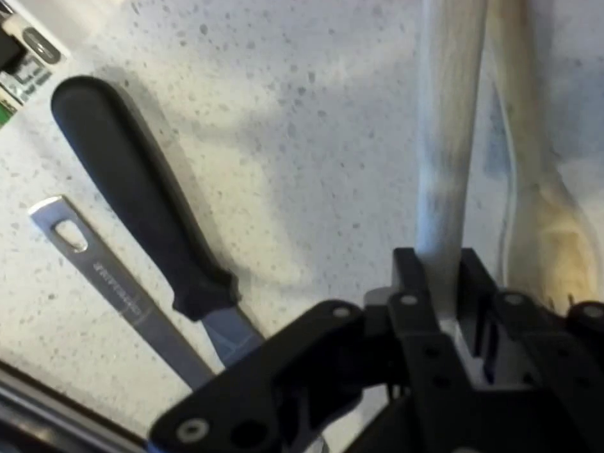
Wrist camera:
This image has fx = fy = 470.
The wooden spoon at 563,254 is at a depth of 26.6 centimetres.
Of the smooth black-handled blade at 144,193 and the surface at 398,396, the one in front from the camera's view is the surface at 398,396.
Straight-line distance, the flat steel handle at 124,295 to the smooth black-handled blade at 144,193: 7.0 centimetres.
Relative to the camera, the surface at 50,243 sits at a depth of 25.6 centimetres.
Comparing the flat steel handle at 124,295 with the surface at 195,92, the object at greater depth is the flat steel handle at 124,295.
